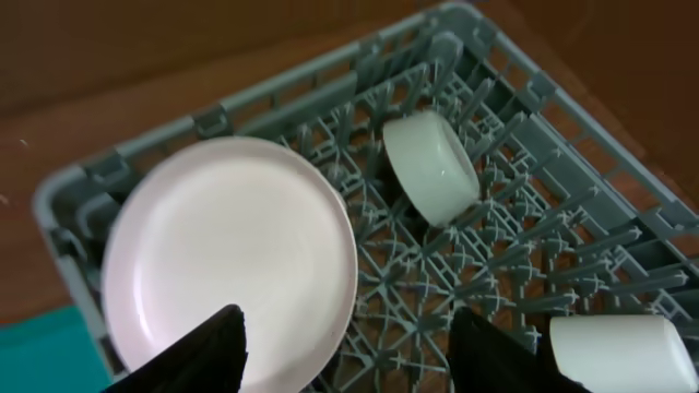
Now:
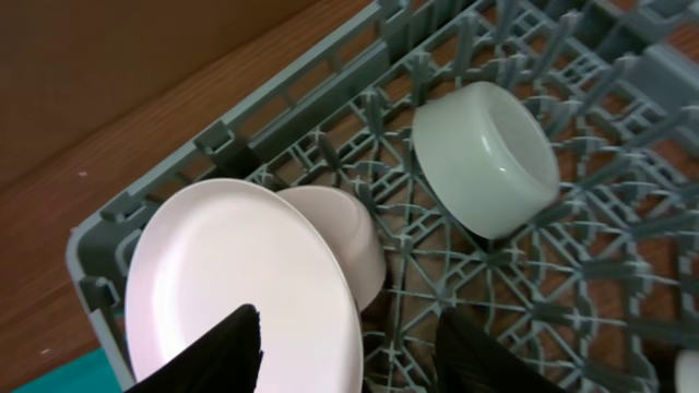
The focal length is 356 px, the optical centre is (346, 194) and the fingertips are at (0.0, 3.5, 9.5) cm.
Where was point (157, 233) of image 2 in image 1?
[155, 188]
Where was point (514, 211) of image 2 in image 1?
[453, 203]
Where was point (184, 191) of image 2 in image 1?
[198, 149]
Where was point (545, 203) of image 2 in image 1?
[473, 200]
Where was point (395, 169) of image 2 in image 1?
[354, 176]
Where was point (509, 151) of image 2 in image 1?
[455, 158]
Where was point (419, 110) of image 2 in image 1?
[388, 124]
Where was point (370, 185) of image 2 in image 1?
[338, 183]
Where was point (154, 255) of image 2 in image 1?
[146, 211]
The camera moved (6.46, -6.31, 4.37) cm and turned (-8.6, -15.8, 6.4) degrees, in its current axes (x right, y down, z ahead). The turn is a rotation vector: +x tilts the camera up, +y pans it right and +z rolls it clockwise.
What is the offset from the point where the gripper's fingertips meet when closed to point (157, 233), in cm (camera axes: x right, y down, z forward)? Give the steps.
Same point in image 1: (155, 188)
Lens distortion: small
With the camera's turn undone = (155, 188) rotated by (8.6, 15.8, -6.4) degrees = (264, 151)
Shift in x = 264 - 157 = 107 px
Pixels from centre = 264 - 346 = -82 px
Depth = (focal length × move right - pixels from centre × move ahead) / shift = (356 × 6.46 - (-82) × 4.37) / 107 = (2299.76 - (-358.34)) / 107 = 2658.1 / 107 = 24.8 cm
Right of the camera = (x - centre x) × depth / focal length = (157 - 346) × 24.8 / 356 = -13.2 cm
Down from the camera = (y - centre y) × depth / focal length = (233 - 194) × 24.8 / 356 = 2.7 cm
From the fingertips = (right, down, depth) - fingertips = (-13.2, 2.7, 24.8) - (0.0, 3.5, 9.5) = (-13.2, -0.8, 15.3) cm
Would the fingertips close on that exact spot? no
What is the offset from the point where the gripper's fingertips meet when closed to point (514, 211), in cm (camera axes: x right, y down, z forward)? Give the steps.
Same point in image 1: (453, 203)
Lens distortion: small
With the camera's turn undone = (453, 203) rotated by (8.6, 15.8, -6.4) degrees = (572, 127)
Shift in y = 127 - 211 = -84 px
Pixels from centre = 127 - 194 = -67 px
Depth = (focal length × move down - pixels from centre × move ahead) / shift = (356 × (-6.31) - (-67) × 4.37) / (-84) = (-2246.36 - (-292.79)) / (-84) = -1953.57 / (-84) = 23.3 cm
Right of the camera = (x - centre x) × depth / focal length = (514 - 346) × 23.3 / 356 = 11.0 cm
Down from the camera = (y - centre y) × depth / focal length = (211 - 194) × 23.3 / 356 = 1.1 cm
From the fingertips = (right, down, depth) - fingertips = (11.0, 1.1, 23.3) - (0.0, 3.5, 9.5) = (11.0, -2.4, 13.8) cm
Would the fingertips close on that exact spot? no
